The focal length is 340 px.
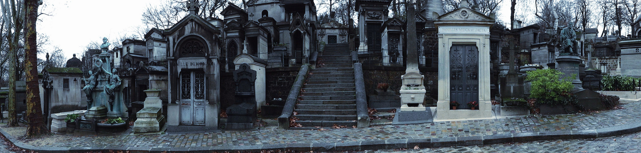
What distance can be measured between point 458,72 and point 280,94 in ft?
25.2

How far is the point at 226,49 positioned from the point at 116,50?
1903 centimetres

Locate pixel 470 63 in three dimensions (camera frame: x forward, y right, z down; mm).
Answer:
(8859, 3882, -335)

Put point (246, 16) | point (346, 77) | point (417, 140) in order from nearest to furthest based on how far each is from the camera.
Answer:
point (417, 140) → point (346, 77) → point (246, 16)

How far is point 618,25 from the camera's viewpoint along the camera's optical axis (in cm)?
3550

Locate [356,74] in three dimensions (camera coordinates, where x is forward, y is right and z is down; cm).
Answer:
(1232, 129, -8)

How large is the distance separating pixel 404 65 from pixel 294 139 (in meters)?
10.6

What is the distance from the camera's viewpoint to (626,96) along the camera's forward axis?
12656 mm

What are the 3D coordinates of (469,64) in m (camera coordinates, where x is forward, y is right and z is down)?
(8.87, 3.85, -0.30)

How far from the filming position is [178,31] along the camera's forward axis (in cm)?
966

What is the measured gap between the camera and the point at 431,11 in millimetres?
23219

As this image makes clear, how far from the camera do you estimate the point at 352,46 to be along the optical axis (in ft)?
65.9

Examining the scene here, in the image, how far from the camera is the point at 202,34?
954 cm

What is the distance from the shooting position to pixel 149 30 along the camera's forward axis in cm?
3161

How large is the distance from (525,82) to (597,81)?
220 inches

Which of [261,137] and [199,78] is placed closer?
[261,137]

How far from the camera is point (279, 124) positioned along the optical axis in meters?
8.74

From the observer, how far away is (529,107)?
28.5 feet

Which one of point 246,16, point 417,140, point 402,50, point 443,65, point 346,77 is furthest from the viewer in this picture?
point 246,16

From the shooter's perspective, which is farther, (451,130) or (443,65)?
(443,65)

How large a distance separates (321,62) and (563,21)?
33087 millimetres

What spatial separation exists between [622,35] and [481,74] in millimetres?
40530

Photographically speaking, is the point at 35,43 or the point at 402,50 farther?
the point at 402,50
